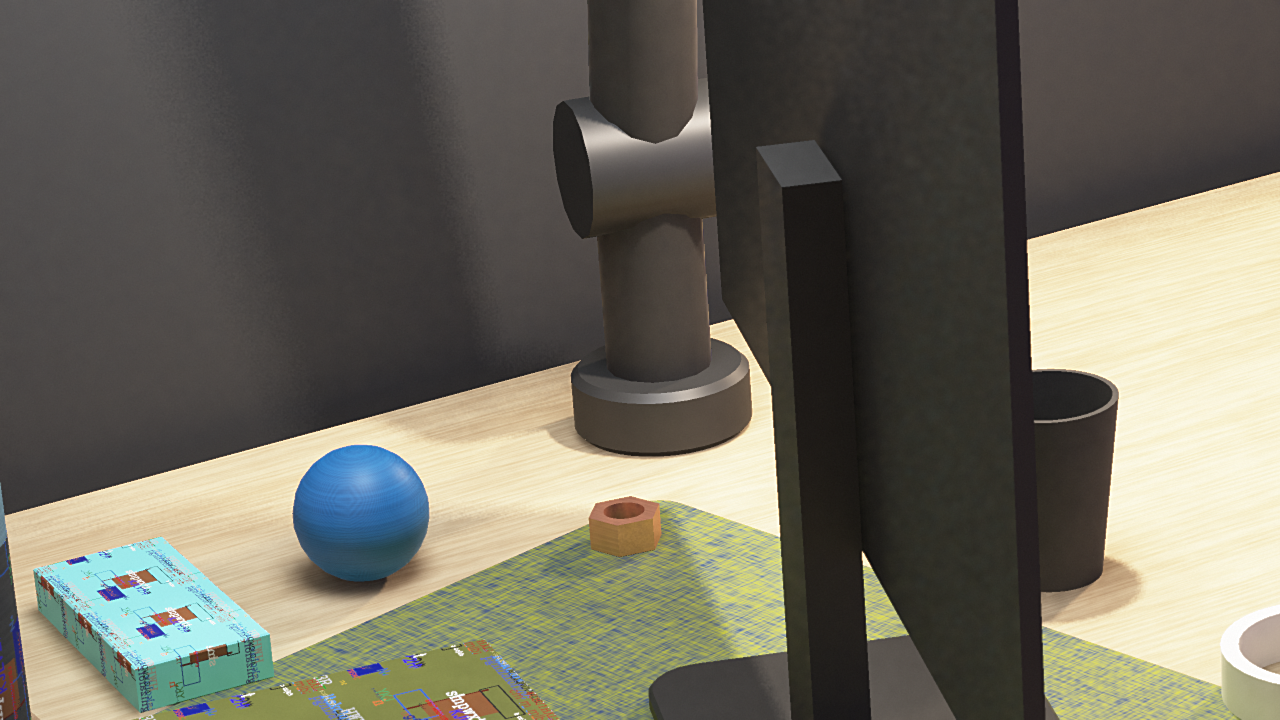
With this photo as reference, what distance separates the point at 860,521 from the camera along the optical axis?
1.810m

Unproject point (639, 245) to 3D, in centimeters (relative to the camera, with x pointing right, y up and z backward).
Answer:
(0.0, 5.9, -220.8)

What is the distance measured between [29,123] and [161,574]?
26.9cm

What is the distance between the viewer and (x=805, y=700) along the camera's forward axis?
185.3 centimetres

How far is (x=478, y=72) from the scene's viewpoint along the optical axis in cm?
232.4

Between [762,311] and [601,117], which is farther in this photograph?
[601,117]

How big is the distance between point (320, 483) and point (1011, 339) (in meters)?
0.656

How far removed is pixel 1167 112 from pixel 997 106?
112.6 centimetres

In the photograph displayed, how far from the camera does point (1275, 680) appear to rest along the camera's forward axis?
188.0cm

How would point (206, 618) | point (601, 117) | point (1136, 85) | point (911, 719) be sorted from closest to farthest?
point (911, 719) < point (206, 618) < point (601, 117) < point (1136, 85)

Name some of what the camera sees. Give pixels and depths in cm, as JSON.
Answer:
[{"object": "ball", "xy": [361, 512], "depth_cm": 207.0}, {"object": "nut", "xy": [625, 526], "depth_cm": 211.0}]

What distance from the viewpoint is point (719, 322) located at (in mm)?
2450

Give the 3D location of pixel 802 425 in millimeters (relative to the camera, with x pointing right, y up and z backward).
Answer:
(67, -27, -1790)

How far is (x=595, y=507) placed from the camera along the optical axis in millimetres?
2131

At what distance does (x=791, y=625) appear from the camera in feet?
6.120

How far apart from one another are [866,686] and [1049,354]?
1.734 ft

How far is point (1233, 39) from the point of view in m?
2.581

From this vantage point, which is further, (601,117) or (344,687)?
(601,117)
